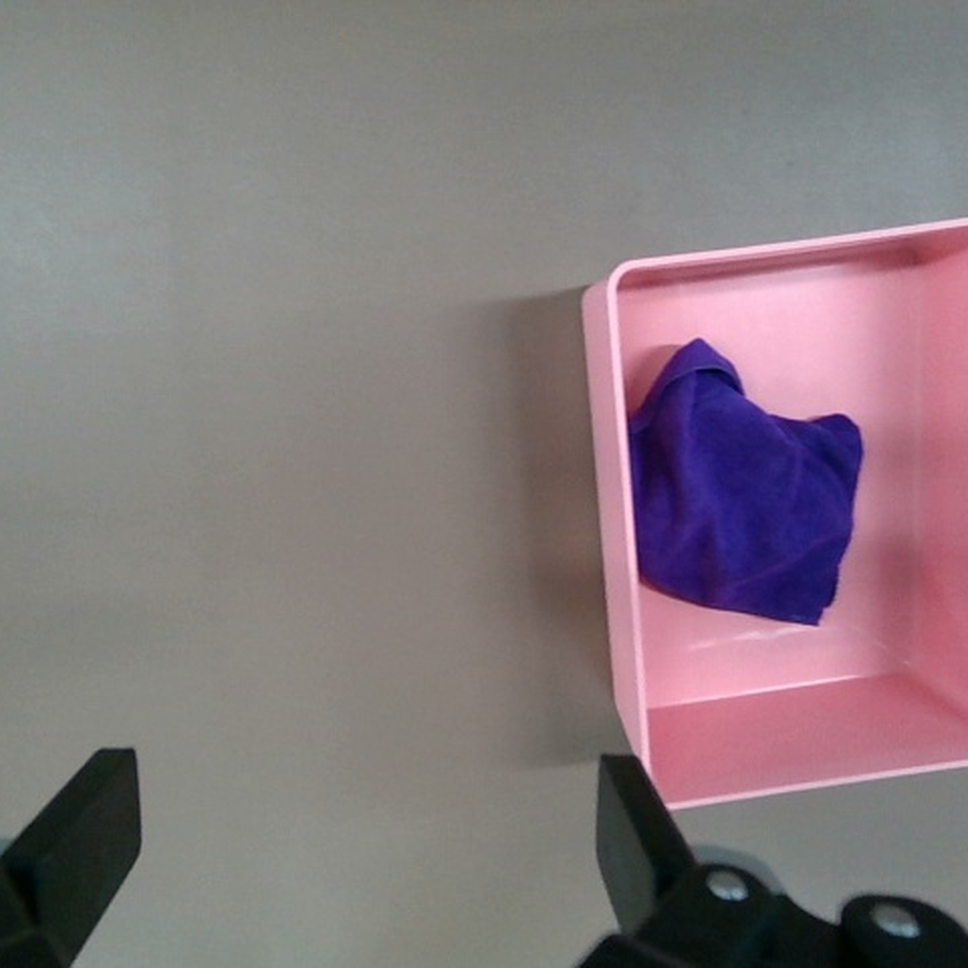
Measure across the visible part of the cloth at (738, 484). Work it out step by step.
Physical size ≈ 13.8 cm
Edges: (708, 607), (758, 408)
Apparent size = √((758 − 708)² + (607 − 408)²) = 205 px
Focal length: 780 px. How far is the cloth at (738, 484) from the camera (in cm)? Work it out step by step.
Depth = focal length × physical size / apparent size = 780 × 13.8 / 205 = 52.5 cm
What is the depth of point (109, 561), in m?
0.526
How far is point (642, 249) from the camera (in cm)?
49.6
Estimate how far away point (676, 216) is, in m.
0.493
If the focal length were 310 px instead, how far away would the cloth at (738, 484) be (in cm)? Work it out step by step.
Depth = focal length × physical size / apparent size = 310 × 13.8 / 205 = 20.9 cm
